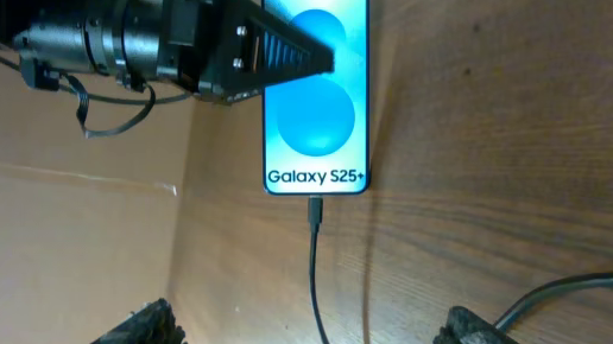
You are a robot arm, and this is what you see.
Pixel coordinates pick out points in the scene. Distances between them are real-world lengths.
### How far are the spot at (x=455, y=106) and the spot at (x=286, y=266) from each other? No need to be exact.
23cm

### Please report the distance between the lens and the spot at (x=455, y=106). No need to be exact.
23cm

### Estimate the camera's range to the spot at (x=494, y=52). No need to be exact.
21cm

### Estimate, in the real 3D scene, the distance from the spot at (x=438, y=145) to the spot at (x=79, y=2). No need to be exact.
24cm

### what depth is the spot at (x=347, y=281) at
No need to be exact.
29cm

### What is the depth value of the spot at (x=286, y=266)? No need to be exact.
38cm

